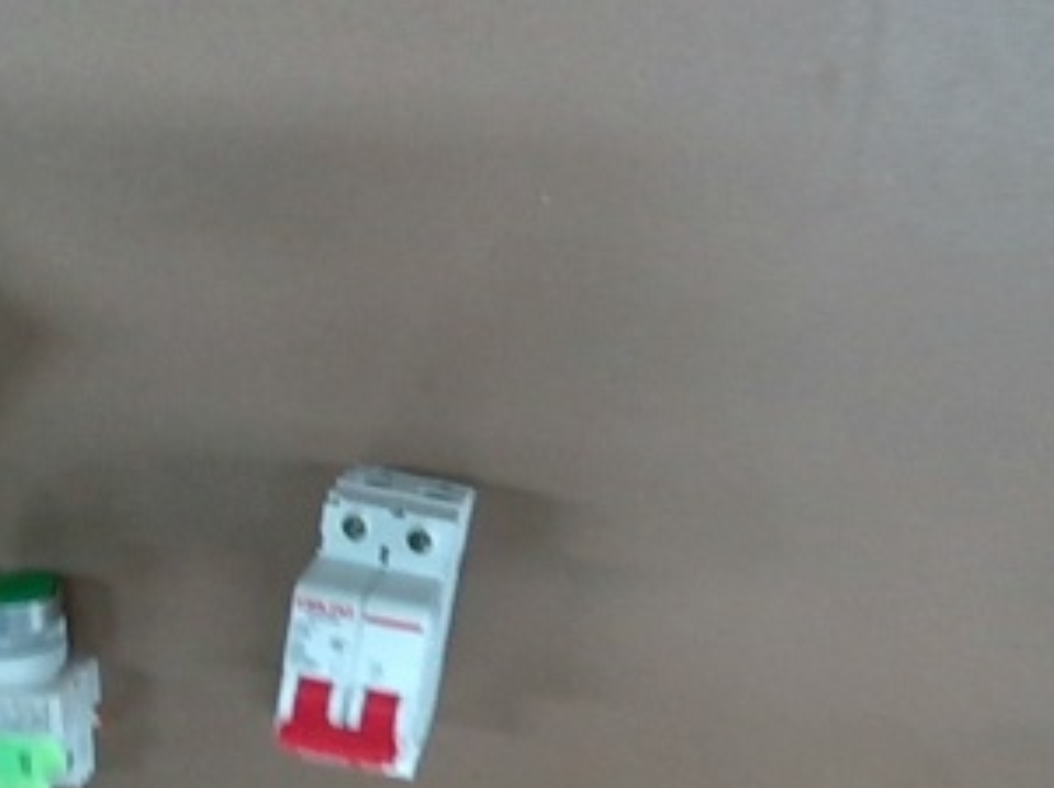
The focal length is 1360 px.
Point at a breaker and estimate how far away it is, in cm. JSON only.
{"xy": [376, 628], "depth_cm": 34.8}
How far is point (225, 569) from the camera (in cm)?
41.3
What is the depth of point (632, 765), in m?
0.428
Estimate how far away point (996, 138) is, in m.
0.377
